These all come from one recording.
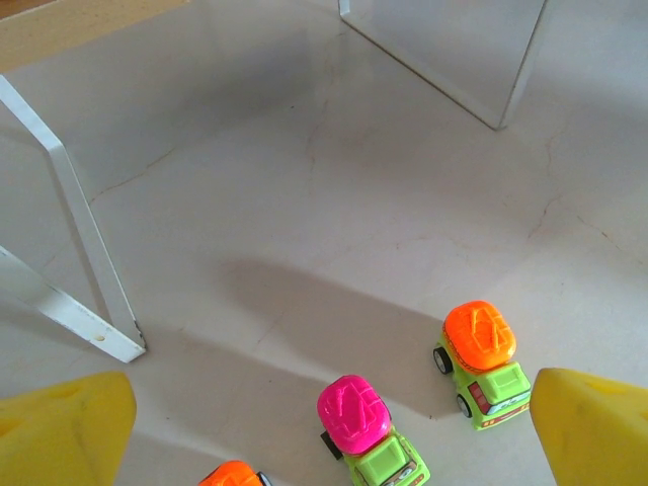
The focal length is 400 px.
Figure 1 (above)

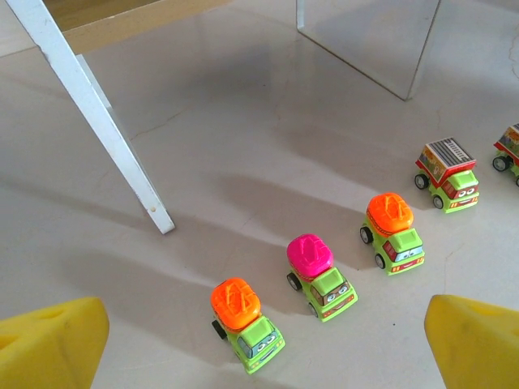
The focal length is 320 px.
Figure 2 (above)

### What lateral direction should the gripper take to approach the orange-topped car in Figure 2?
right

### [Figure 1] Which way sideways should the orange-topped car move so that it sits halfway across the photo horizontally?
left

